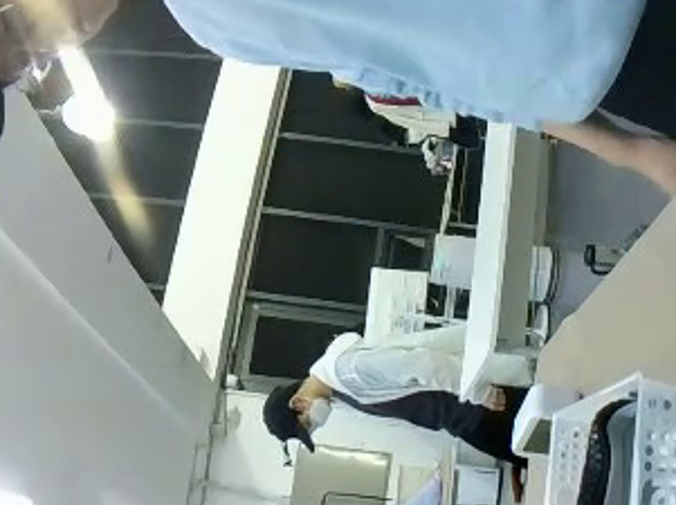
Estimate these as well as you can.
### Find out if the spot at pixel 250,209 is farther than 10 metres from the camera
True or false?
false

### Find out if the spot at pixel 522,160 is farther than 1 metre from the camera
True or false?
true

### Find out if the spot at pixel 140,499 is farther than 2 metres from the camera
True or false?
true

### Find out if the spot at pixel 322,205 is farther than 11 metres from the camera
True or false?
false

